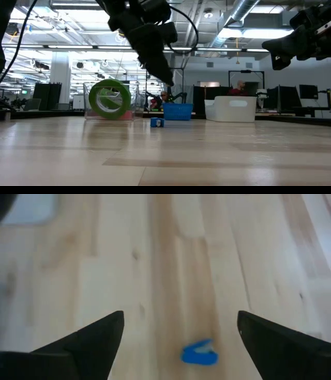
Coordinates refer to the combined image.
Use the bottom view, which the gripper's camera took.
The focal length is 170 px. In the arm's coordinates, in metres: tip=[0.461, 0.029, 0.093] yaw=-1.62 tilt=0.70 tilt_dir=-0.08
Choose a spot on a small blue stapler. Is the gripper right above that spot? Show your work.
Small blue stapler: pixel (200, 354)
Going straight down, the gripper lands at: (172, 332)
Gap right in the picture: about 0.029 m
Gap up in the picture: about -0.025 m
Picture right, in the arm's axes = (cos(yaw), sin(yaw)) = (cos(-1.62), sin(-1.62)) = (-0.049, -0.999)
Picture up, in the arm's axes = (-sin(yaw), cos(yaw)) = (0.999, -0.049)
Move = gap right * picture right + gap up * picture up = 0.029 * (-0.049, -0.999) + (-0.025) * (0.999, -0.049) = (-0.026, -0.028) m
Target = tip + move = (0.461, 0.029) + (-0.026, -0.028) = (0.435, 0.001) m
Length of the move = sqrt((-0.026)^2 + (-0.028)^2) = 0.038 m
Lined up (within 0.02 m)? 0.038 >= 0.02, so no
